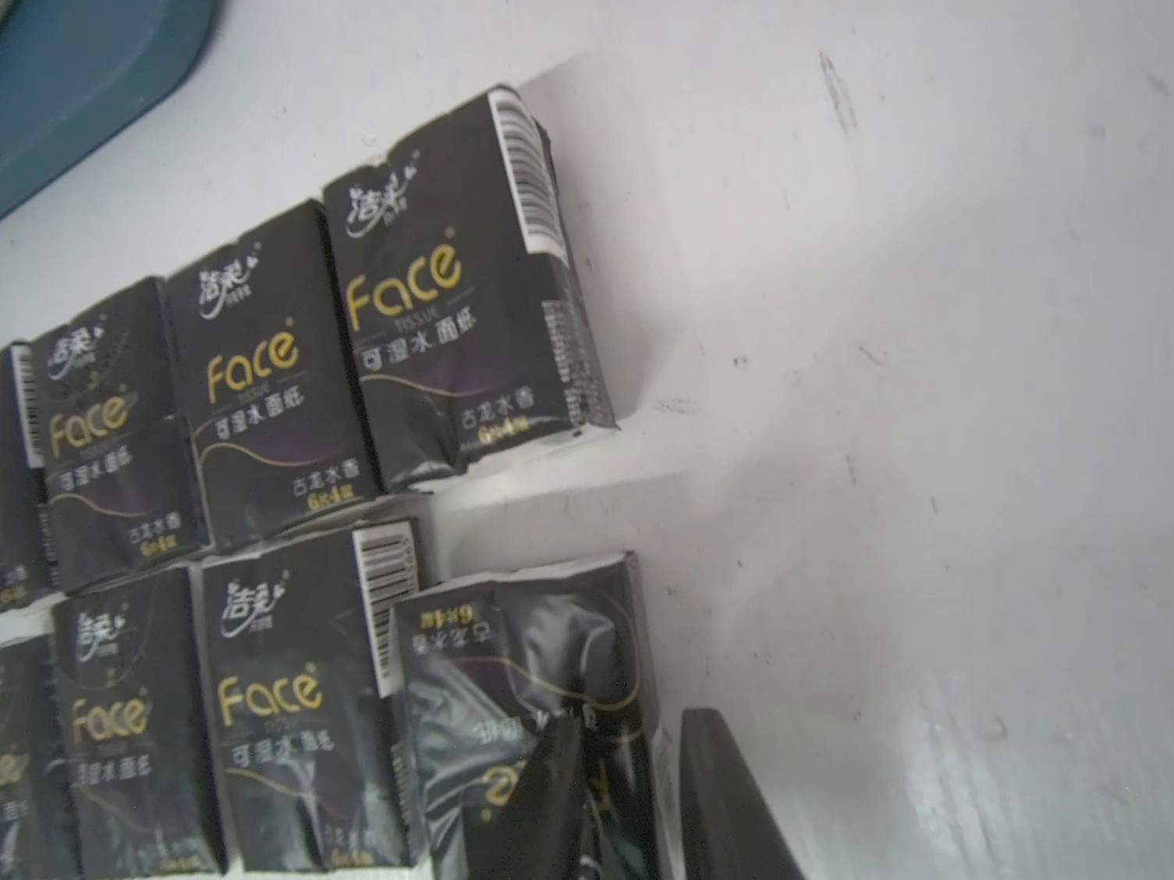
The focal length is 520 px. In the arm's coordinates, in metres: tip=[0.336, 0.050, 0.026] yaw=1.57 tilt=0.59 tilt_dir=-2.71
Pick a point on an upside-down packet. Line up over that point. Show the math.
Upside-down packet: pixel (525, 665)
Going straight down, the gripper lands at: (597, 729)
Gap right in the image ≈ -0.010 m
Gap up in the image ≈ 0.013 m
Image right, in the arm's axes = (cos(yaw), sin(yaw)) = (cos(1.57), sin(1.57)) = (0.001, 1.000)
Image up, in the arm's axes = (-sin(yaw), cos(yaw)) = (-1.000, 0.001)
Move = gap right · image right + gap up · image up = -0.010 · (0.001, 1.000) + 0.013 · (-1.000, 0.001) = (-0.013, -0.010) m
Goal = tip + move = (0.336, 0.050) + (-0.013, -0.010) = (0.323, 0.040) m
Length of the move = √((-0.013)² + (-0.010)²) = 0.016 m
Already lined up (within 0.02 m)? 0.016 < 0.02, so yes
